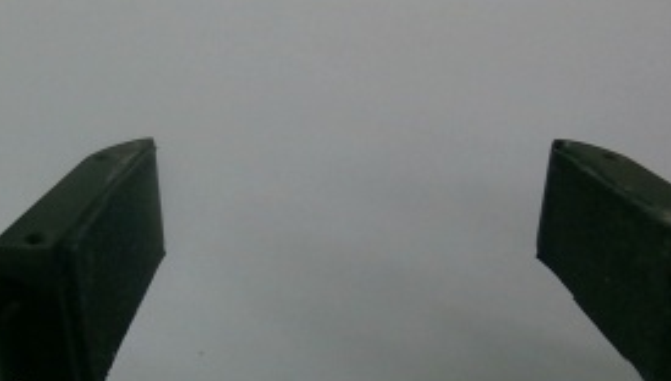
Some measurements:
<question>What's the z-distance of pixel (647, 211) from the camera? Measure in cm.</question>
<answer>7.5</answer>
<question>For this image, determine the depth of pixel (142, 118). Measure in cm.</question>
<answer>20.2</answer>
<question>How far into the scene is pixel (372, 262), counting from the camera? Measure in cm.</question>
<answer>14.2</answer>
<question>Work out how far pixel (472, 201) is from the camera's viewpoint. Measure in cm.</question>
<answer>14.9</answer>
